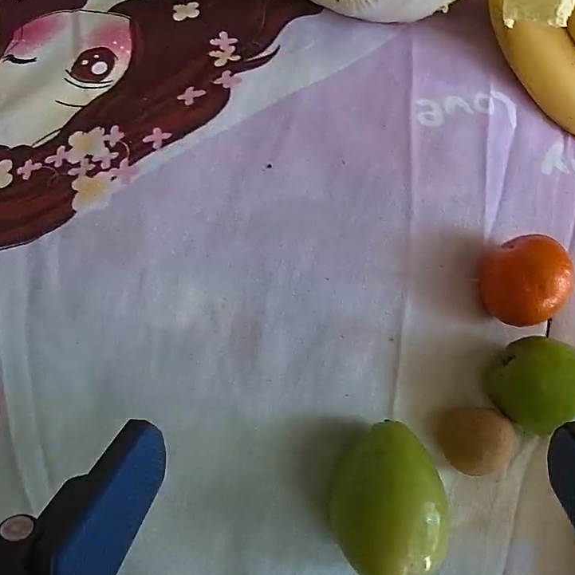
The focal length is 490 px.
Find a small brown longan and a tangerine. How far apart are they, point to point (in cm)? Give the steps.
Small brown longan: pixel (477, 438), depth ≈ 15.6 cm
Tangerine: pixel (525, 276), depth ≈ 16.4 cm
Difference in the image plane ≈ 5.8 cm
Depth difference = 16.4 - 15.6 = 0.8 cm
Straight-line distance = sqrt(difference in the image plane^2 + depth difference^2) = sqrt(5.8^2 + 0.8^2) = 5.9 cm
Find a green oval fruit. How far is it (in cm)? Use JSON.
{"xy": [388, 510], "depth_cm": 13.1}
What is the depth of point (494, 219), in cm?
19.6
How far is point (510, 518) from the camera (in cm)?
16.5
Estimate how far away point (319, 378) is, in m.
0.163
